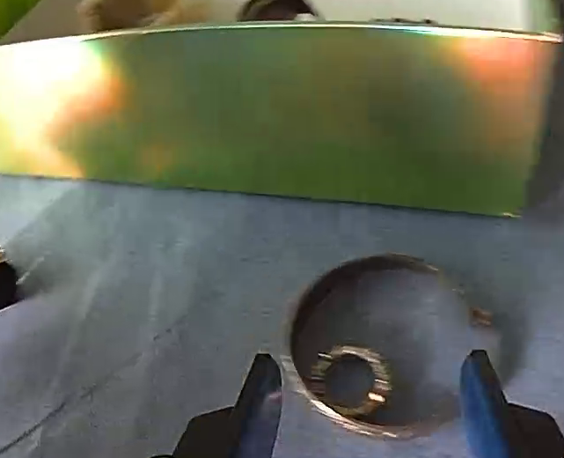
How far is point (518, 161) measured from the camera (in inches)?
6.03

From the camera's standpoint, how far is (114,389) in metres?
0.166

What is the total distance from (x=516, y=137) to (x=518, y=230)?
0.040 meters

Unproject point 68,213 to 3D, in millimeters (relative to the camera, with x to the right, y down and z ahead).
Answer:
(-94, -7, 223)

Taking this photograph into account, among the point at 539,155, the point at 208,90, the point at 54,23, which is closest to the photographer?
the point at 208,90

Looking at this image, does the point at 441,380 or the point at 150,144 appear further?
the point at 150,144

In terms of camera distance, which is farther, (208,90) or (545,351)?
(208,90)

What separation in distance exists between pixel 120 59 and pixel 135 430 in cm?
11.6

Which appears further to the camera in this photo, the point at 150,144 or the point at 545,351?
the point at 150,144

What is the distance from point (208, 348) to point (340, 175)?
0.072 meters

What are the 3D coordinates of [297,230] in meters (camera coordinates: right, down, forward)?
(0.006, 0.000, 0.192)

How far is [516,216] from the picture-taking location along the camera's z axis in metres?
0.173

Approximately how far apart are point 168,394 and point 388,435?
0.068 metres

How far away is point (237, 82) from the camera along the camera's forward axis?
16.0 cm

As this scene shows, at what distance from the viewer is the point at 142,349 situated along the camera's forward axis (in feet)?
0.571

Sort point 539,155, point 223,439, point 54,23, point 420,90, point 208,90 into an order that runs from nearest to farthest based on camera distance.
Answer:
point 223,439 < point 420,90 < point 208,90 < point 539,155 < point 54,23

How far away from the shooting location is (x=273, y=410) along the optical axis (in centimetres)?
11.1

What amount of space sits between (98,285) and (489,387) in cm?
14.7

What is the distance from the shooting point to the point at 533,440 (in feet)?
0.263

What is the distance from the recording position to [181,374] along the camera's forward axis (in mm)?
165

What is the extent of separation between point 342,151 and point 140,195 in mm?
93

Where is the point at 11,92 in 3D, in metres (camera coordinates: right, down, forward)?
(-0.110, -0.053, 0.194)

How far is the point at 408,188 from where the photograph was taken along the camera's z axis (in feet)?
0.580
